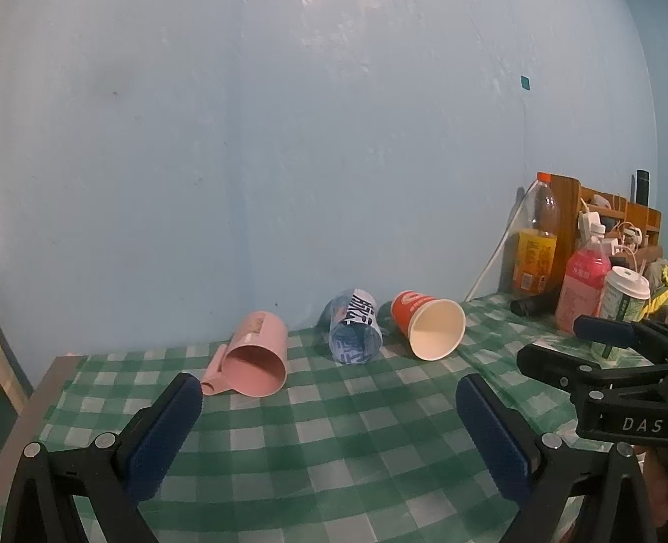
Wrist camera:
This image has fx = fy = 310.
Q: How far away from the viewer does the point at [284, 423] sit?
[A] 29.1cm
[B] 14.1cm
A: [A] 29.1cm
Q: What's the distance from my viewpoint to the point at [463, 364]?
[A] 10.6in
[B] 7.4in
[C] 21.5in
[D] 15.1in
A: [D] 15.1in
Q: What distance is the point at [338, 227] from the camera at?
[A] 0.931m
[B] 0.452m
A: [B] 0.452m
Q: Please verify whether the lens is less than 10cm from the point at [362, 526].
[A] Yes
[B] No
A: [B] No
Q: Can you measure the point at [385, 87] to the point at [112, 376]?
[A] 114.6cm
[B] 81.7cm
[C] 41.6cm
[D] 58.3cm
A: [D] 58.3cm
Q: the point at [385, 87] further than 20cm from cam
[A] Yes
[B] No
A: [A] Yes
